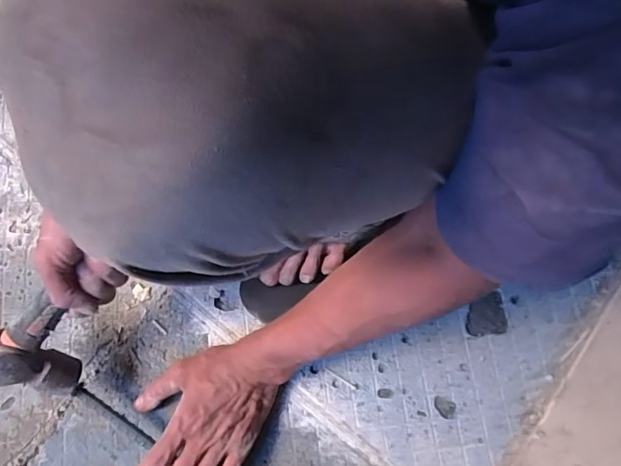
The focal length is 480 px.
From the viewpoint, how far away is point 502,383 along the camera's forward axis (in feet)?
1.81

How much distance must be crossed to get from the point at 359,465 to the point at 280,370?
13.8 cm

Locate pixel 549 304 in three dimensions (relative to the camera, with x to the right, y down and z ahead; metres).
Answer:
(0.262, 0.078, 0.577)

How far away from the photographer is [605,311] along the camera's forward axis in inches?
22.56

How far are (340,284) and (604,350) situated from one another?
0.34 meters

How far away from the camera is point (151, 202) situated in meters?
0.14

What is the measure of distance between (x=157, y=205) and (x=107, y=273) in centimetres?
27.1

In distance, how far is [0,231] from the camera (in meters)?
0.53

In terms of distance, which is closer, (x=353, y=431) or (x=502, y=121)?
(x=502, y=121)

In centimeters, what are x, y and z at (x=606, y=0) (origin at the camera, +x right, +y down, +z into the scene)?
(8.1, -6.5, 13.9)

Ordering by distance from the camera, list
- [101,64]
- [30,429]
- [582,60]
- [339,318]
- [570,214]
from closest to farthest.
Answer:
[101,64]
[582,60]
[570,214]
[339,318]
[30,429]

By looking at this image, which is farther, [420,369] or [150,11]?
[420,369]

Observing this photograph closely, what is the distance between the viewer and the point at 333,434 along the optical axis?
1.708 ft

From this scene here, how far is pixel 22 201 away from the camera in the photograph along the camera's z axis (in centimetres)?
54.1

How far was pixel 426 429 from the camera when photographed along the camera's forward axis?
0.53 meters

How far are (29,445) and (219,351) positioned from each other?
0.22 meters

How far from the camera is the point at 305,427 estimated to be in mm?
519

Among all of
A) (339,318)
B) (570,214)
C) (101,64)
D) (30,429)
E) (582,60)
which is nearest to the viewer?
(101,64)

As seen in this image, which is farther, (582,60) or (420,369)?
(420,369)

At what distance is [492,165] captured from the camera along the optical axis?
23.2 cm

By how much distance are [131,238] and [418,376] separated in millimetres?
456

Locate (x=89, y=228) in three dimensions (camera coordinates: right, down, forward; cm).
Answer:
(-7.0, -0.2, 14.6)

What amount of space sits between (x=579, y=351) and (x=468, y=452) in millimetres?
164
